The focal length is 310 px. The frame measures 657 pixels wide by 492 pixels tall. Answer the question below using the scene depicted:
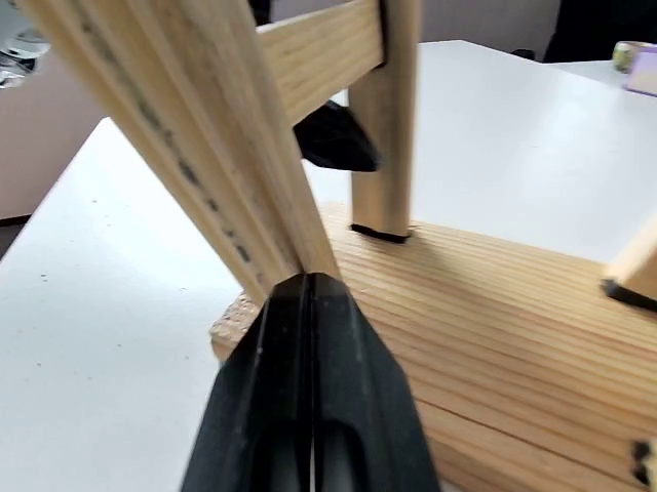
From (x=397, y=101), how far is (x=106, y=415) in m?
0.211

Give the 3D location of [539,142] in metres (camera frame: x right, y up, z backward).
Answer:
(0.240, 0.133, -0.342)

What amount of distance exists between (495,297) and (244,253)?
0.426ft

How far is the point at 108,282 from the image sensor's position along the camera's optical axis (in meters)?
0.211

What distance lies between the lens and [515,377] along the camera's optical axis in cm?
12.9

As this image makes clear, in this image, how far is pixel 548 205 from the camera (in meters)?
0.252

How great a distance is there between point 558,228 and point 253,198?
238 mm

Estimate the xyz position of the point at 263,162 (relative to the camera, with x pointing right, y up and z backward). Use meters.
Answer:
(-0.016, 0.029, -0.088)

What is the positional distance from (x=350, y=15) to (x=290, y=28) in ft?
0.121

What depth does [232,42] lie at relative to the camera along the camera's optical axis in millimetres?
74

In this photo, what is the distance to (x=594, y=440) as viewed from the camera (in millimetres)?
111

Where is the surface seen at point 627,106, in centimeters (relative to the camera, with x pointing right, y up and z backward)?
(42.4, 21.8, -42.2)

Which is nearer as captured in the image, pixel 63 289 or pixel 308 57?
pixel 308 57

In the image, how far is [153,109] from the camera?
0.077m

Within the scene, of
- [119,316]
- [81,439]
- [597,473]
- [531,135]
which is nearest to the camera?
[597,473]

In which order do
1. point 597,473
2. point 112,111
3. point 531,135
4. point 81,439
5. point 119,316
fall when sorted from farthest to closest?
1. point 531,135
2. point 119,316
3. point 81,439
4. point 597,473
5. point 112,111

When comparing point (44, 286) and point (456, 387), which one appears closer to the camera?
point (456, 387)

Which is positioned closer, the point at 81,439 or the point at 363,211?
the point at 81,439

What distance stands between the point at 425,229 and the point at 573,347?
0.102m

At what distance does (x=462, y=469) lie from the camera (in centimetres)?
11.2

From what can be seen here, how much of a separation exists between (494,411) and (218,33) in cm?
15.0

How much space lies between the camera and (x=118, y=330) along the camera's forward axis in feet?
0.605

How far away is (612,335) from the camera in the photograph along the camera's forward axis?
0.464 feet
